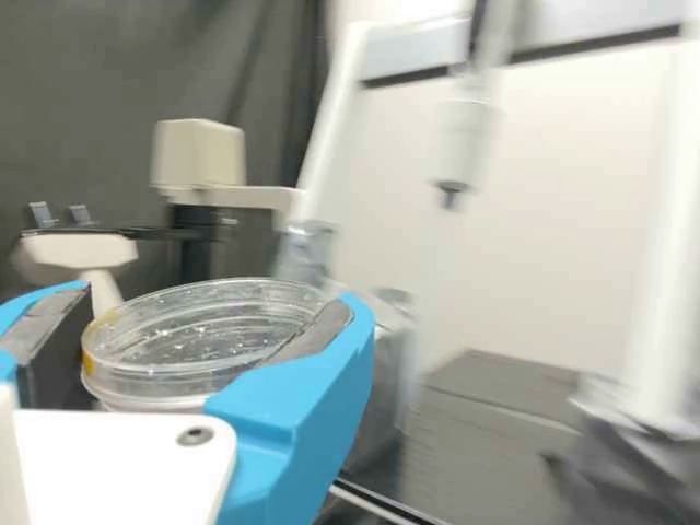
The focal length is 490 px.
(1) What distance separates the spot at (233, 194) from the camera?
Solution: 49.2 cm
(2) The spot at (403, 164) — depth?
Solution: 99.6 cm
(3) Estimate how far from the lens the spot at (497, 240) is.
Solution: 84.2 cm
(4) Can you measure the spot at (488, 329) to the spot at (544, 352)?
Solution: 9.5 cm
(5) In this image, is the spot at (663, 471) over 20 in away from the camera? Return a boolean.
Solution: false
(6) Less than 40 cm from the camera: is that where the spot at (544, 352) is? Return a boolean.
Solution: false
